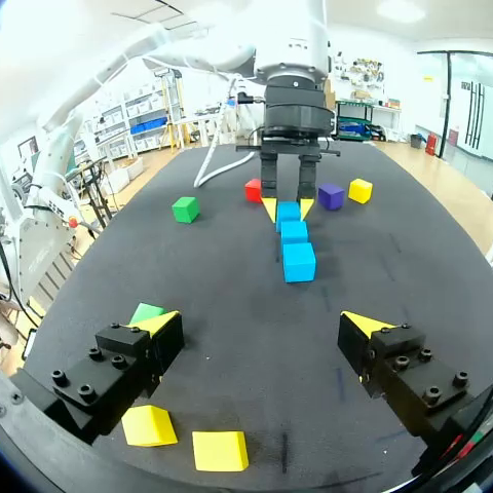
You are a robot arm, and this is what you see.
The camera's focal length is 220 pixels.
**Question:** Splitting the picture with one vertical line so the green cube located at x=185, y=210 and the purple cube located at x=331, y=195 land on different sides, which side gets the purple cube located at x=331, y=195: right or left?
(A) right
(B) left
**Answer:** (A) right

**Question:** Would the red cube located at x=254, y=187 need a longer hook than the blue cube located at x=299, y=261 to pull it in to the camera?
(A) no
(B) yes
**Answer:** (B) yes

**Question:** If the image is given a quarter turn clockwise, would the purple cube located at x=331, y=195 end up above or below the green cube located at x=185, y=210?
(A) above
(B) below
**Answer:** (B) below

